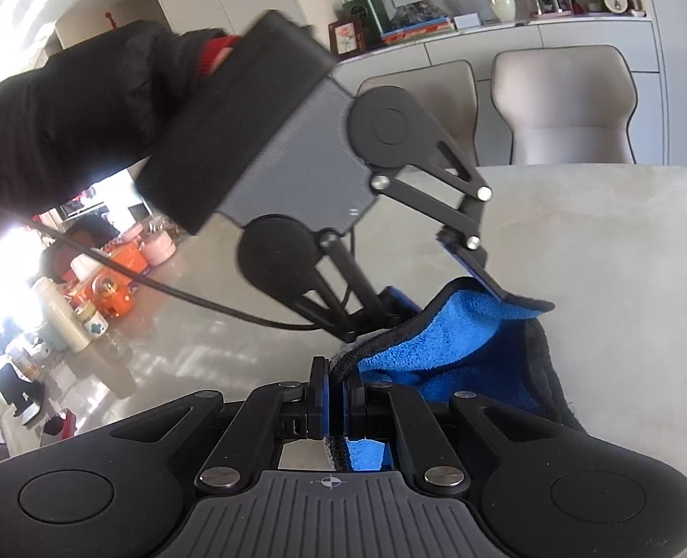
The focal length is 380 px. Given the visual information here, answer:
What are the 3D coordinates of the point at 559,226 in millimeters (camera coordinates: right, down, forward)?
(279, -68, 429)

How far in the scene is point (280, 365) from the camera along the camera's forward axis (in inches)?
16.46

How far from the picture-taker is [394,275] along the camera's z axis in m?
0.477

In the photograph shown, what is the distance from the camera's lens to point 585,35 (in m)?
0.826

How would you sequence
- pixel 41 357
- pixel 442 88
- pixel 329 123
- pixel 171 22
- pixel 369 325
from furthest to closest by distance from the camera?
pixel 171 22 → pixel 442 88 → pixel 41 357 → pixel 369 325 → pixel 329 123

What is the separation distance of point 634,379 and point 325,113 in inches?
12.20

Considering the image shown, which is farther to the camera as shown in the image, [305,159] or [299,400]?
[305,159]

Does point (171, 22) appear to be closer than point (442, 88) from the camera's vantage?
No

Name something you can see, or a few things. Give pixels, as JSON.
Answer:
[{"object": "black sleeve", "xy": [54, 113]}]

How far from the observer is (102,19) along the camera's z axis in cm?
198.6

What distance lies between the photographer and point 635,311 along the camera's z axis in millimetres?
289

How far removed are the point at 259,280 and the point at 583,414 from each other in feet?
0.863

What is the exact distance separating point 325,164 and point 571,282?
1.055 ft

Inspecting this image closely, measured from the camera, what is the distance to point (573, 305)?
0.329 metres

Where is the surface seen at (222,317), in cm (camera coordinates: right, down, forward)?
(-18.0, 5.8, 54.4)

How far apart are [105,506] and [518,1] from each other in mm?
1599

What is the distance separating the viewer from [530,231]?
44.3cm

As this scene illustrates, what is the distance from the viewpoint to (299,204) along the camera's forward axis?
0.169 meters
